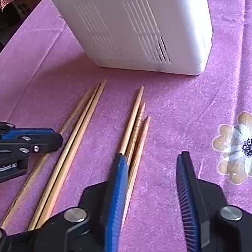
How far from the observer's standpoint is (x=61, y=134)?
283 millimetres

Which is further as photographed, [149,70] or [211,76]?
[149,70]

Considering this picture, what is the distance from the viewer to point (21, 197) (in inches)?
10.25

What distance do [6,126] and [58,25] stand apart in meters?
0.231

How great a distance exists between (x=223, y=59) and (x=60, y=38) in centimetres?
24.1

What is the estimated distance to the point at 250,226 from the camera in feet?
0.235

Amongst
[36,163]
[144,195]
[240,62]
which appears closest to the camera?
[144,195]

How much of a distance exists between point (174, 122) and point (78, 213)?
0.173 m

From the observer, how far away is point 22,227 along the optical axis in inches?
9.52

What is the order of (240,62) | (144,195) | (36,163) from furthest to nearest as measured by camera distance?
(36,163)
(240,62)
(144,195)

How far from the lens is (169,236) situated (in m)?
0.193

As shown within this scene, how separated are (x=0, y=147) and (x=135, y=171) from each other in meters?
0.110

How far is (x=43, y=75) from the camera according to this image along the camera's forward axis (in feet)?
1.151

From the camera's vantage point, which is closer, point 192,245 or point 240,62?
point 192,245

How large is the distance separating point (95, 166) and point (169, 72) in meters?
0.117

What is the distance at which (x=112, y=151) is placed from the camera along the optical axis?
25.1cm

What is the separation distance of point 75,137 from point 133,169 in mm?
76

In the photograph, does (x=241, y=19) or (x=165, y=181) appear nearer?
(x=165, y=181)

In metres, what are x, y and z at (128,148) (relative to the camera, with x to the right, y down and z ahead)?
(0.002, 0.020, 0.242)

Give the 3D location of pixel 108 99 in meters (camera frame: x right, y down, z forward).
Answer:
(-0.018, -0.028, 0.285)

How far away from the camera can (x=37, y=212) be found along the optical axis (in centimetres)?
24.0

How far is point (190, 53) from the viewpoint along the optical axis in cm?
23.2

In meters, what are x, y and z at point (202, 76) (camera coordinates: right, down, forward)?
(0.074, -0.048, 0.258)
